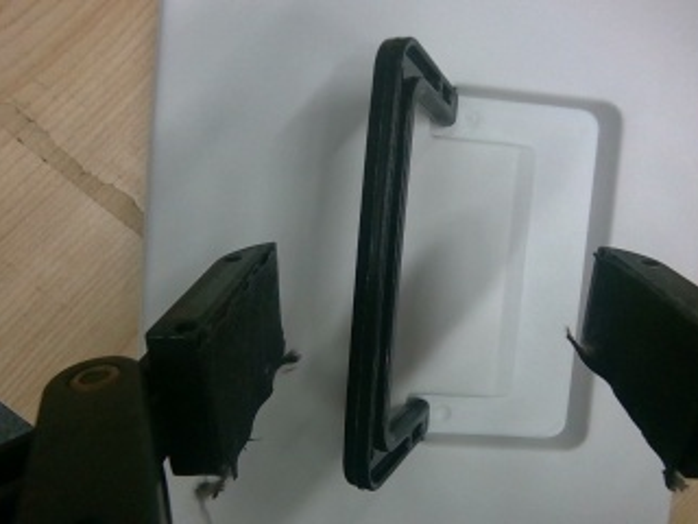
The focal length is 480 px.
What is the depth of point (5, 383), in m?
0.169
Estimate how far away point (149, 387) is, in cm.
6.9
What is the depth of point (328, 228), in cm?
14.8
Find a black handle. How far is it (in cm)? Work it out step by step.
Location: (382, 271)
Edges: (378, 488), (419, 45)
Size in pixels = sqrt((419 - 378)**2 + (488 - 45)**2) = 445 px
True size ~ 10.3 cm
Distance = focal length * true size / size in pixels = 480 * 10.3 / 445 = 11.1 cm
